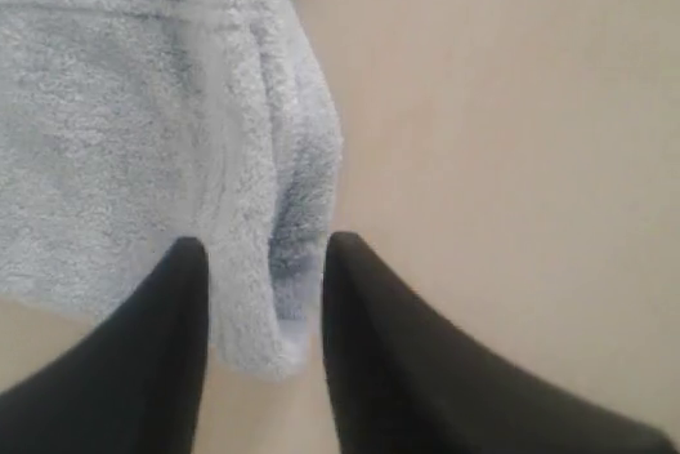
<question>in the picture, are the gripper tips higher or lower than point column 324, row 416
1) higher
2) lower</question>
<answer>1</answer>
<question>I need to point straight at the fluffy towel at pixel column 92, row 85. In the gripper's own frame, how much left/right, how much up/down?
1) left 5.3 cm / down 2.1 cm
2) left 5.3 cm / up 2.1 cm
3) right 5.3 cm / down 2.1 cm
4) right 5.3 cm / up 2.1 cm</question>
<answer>2</answer>
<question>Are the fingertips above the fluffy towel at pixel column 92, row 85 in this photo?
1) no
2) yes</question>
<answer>1</answer>
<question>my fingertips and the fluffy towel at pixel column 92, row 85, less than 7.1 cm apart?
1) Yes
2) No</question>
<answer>2</answer>
